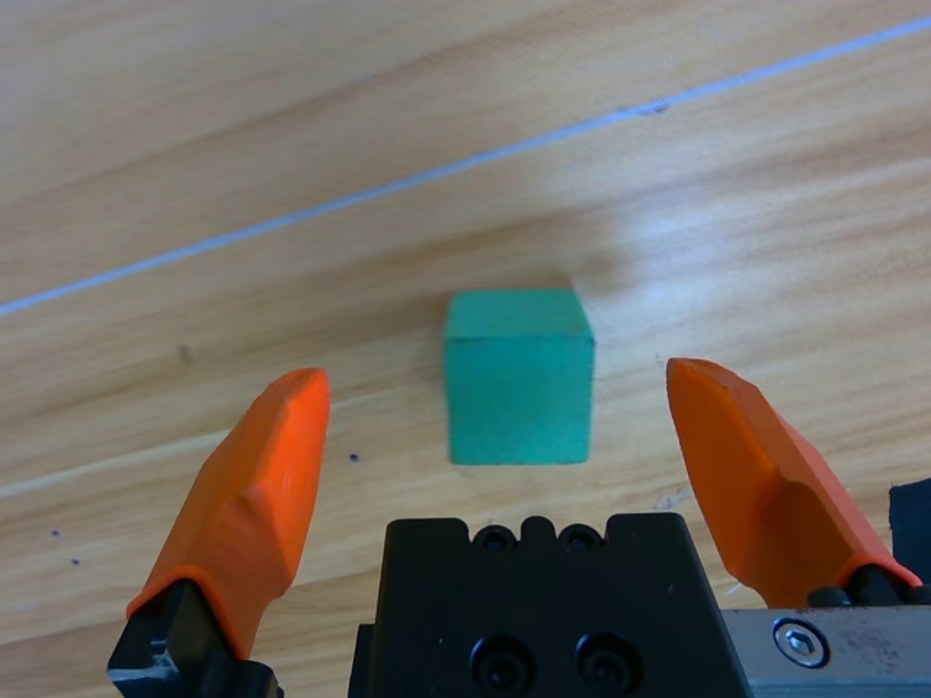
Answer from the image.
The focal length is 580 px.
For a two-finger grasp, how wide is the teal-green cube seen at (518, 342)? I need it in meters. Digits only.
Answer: 0.039
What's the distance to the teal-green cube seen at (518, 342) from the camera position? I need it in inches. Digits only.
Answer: 5.9
